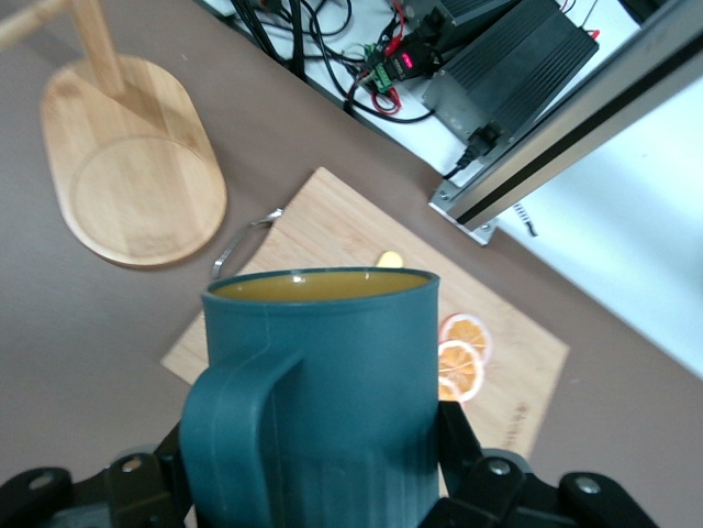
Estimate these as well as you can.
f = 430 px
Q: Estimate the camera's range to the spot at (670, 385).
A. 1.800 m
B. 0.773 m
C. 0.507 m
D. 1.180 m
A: C. 0.507 m
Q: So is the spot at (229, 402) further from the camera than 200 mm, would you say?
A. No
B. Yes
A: A. No
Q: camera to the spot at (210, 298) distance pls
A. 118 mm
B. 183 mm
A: A. 118 mm
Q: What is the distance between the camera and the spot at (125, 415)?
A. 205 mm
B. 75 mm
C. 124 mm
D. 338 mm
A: D. 338 mm
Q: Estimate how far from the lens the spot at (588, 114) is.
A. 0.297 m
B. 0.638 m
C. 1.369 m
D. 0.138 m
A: A. 0.297 m
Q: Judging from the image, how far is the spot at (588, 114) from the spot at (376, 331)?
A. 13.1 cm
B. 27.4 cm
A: B. 27.4 cm
